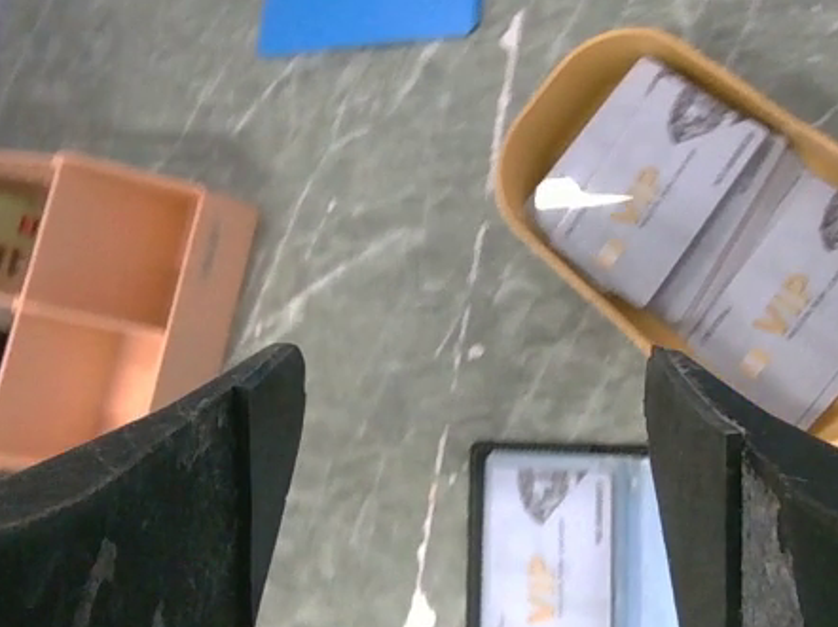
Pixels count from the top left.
the card holder near column 569, row 593 horizontal offset from tool tip - right: 0.033 m
gripper tip distance to the white VIP credit card near column 546, row 495 - 0.216 m
hand lateral shift for the orange tray near column 592, row 69 - right: 0.043 m
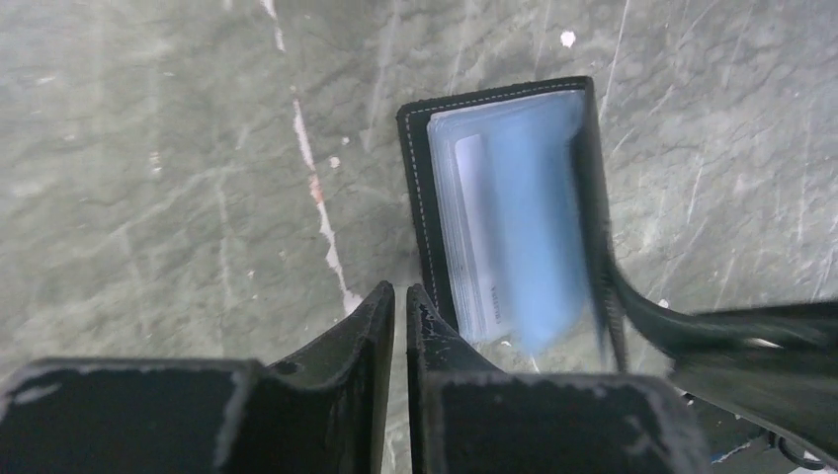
the card holder near column 496, row 143 horizontal offset from tool tip - right: 0.036 m
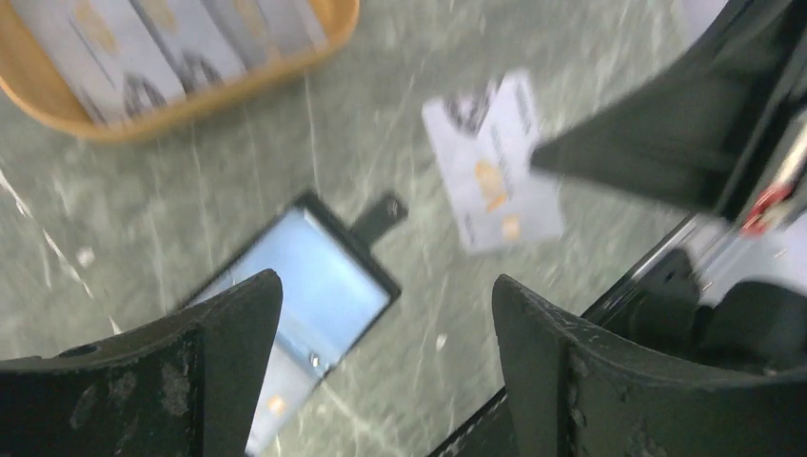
the orange tray near column 31, row 83 horizontal offset from tool tip - left: 0.179 m
